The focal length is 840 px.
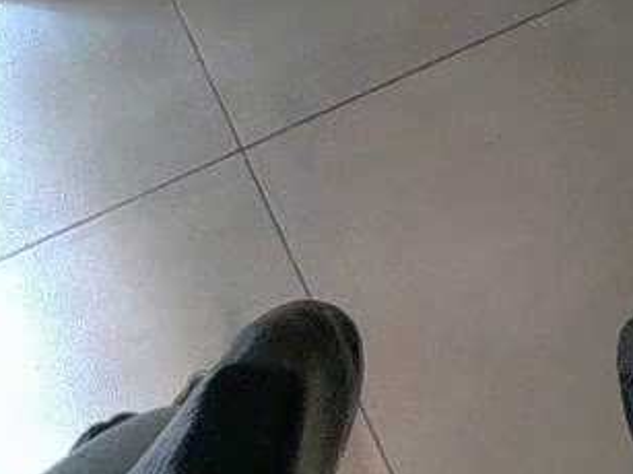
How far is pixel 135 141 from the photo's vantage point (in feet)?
2.19

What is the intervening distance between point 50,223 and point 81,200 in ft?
0.10

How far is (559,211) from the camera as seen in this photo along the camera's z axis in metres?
0.64

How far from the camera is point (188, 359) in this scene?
653mm

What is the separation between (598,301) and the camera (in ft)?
2.08

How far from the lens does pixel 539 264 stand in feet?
2.10

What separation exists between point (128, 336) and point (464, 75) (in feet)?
1.10

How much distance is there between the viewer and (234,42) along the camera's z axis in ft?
2.19

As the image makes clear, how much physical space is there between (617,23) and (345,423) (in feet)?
2.07

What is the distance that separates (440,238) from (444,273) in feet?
0.09

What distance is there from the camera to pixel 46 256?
0.67 metres

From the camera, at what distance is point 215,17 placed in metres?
0.67

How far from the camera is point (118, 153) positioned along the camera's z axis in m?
0.67

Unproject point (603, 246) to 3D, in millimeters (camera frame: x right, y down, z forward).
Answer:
(229, 7, 637)

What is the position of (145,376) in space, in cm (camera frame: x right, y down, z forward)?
(-13.0, 10.8, 65.4)

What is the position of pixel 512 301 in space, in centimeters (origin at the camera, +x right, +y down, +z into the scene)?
(15.5, 5.2, 64.0)

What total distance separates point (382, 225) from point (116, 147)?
21.6cm

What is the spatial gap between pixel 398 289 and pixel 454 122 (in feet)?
0.46
